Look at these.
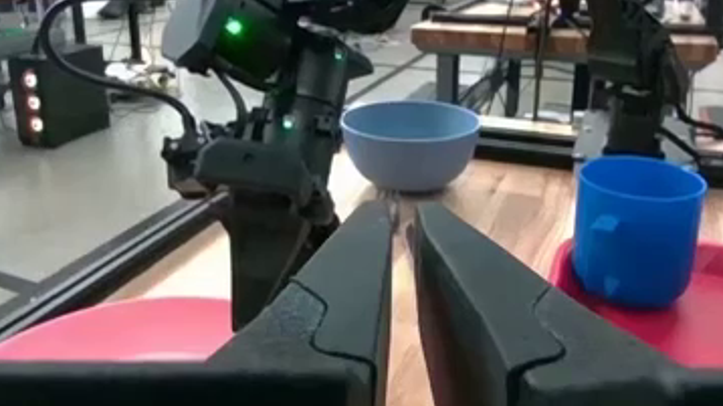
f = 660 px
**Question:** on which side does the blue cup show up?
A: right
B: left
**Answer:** A

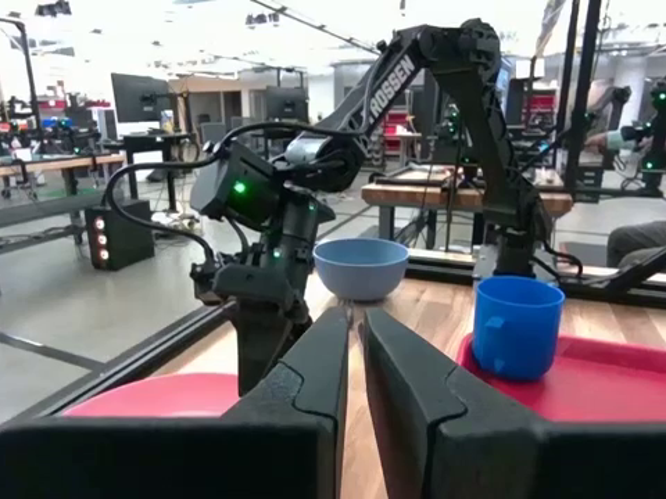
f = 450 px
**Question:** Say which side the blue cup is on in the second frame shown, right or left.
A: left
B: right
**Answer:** B

